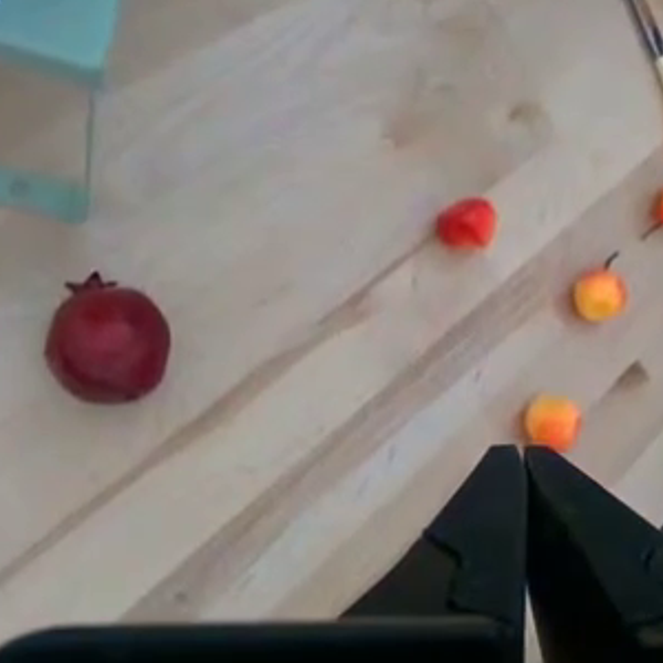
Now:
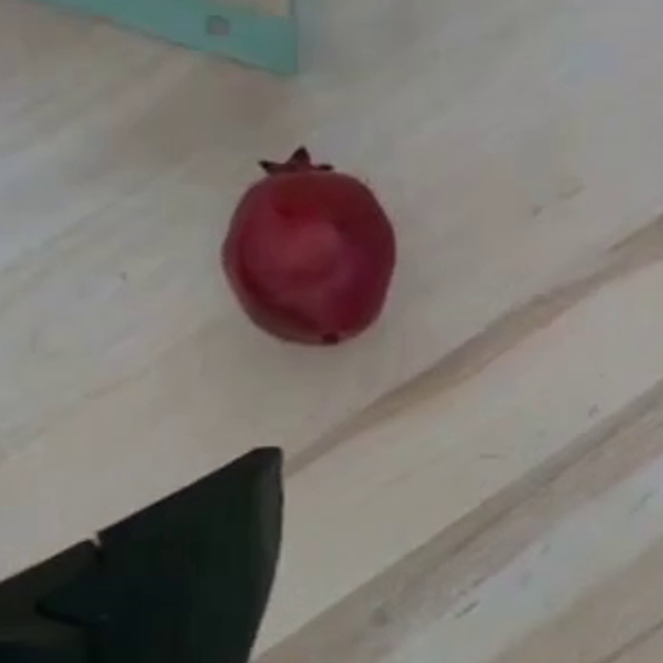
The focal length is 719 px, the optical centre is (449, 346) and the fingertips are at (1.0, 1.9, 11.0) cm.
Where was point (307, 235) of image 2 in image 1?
[108, 330]
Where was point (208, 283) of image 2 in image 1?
[31, 369]
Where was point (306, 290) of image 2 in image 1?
[110, 366]
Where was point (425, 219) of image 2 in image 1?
[188, 311]
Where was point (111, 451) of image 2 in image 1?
out of view
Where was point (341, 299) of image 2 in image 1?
[136, 370]
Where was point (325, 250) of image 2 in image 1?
[122, 339]
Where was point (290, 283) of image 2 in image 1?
[99, 363]
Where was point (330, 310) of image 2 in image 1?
[129, 378]
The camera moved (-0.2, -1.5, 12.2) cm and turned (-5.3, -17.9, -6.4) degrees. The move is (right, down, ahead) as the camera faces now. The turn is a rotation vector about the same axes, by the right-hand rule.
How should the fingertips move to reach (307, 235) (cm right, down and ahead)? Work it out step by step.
In image 1: (108, 330)
Lens distortion: small
Corrected for the turn = (108, 330) rotated by (5.3, 17.9, 6.4) degrees = (360, 244)
Parallax in x = 360 - 307 = 53 px
Pixels from centre = 360 - 449 = -89 px
Depth = (focal length × move right - pixels from centre × move ahead) / parallax = (719 × (-0.2) - (-89) × 12.2) / 53 = (-143.8 - (-1085.8)) / 53 = 942 / 53 = 17.8 cm
Right of the camera = (x - centre x) × depth / focal length = (307 - 449) × 17.8 / 719 = -3.5 cm
Down from the camera = (y - centre y) × depth / focal length = (235 - 346) × 17.8 / 719 = -2.7 cm
Offset = (right, down, depth) - fingertips = (-3.5, -2.7, 17.8) - (1.0, 1.9, 11.0) = (-4.5, -4.6, 6.8) cm
If I closed now, would that point be between the fingertips? no
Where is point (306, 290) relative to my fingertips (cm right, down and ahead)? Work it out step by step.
In image 1: (110, 366)
Lens distortion: small
Corrected for the turn = (110, 366) rotated by (5.3, 17.9, 6.4) degrees = (359, 277)
Parallax in x = 359 - 306 = 53 px
Pixels from centre = 359 - 449 = -90 px
Depth = (focal length × move right - pixels from centre × move ahead) / parallax = (719 × (-0.2) - (-90) × 12.2) / 53 = (-143.8 - (-1098)) / 53 = 954.2 / 53 = 18.0 cm
Right of the camera = (x - centre x) × depth / focal length = (306 - 449) × 18.0 / 719 = -3.6 cm
Down from the camera = (y - centre y) × depth / focal length = (290 - 346) × 18.0 / 719 = -1.4 cm
Offset = (right, down, depth) - fingertips = (-3.6, -1.4, 18.0) - (1.0, 1.9, 11.0) = (-4.6, -3.3, 7.0) cm
If I closed now, would that point be between the fingertips? no
